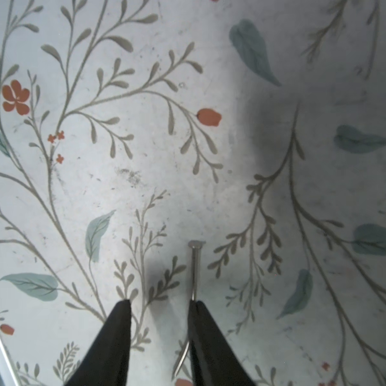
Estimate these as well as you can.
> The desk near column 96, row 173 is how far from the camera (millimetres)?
Estimated at 102 millimeters.
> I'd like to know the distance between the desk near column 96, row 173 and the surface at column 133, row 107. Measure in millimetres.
Around 35 millimeters.
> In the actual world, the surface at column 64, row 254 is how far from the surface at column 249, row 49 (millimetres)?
Around 129 millimeters.
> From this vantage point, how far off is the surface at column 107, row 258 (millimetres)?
The camera is 108 millimeters from the surface at column 107, row 258.
